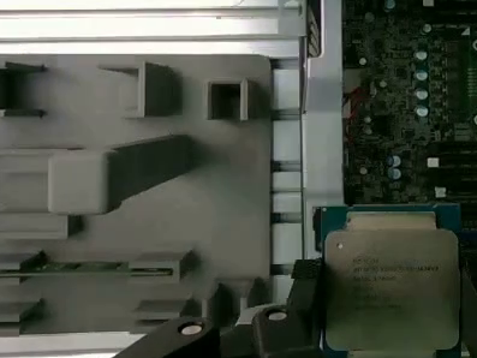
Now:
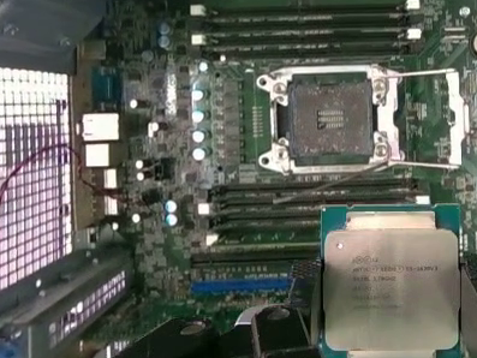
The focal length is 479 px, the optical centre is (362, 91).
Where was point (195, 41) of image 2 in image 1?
[426, 3]
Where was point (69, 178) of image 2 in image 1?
hidden
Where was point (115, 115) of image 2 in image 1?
[358, 71]
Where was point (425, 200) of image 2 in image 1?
out of view
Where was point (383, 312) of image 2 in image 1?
moved
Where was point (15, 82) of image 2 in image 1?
hidden
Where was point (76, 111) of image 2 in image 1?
hidden
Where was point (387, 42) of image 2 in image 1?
out of view
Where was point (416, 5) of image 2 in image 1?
out of view
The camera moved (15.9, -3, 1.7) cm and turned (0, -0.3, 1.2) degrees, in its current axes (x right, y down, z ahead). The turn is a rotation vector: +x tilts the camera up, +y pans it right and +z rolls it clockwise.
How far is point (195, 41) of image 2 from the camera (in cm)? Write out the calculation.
Same point in image 1: (426, 3)
Lens distortion: small
Corrected for the turn = (426, 3) rotated by (0, 0.3, -1.2) degrees = (427, 2)
Shift in x = 427 - 195 = 232 px
Pixels from centre = 427 - 362 = 65 px
Depth = (focal length * move right - pixels from centre * move ahead) / shift = (479 * 15.9 - 65 * 1.7) / 232 = (7616.1 - 110.5) / 232 = 7505.6 / 232 = 32.4 cm
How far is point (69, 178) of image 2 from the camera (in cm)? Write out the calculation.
Same point in image 1: hidden, so can't triangulate
Estimated depth: about 29.8 cm
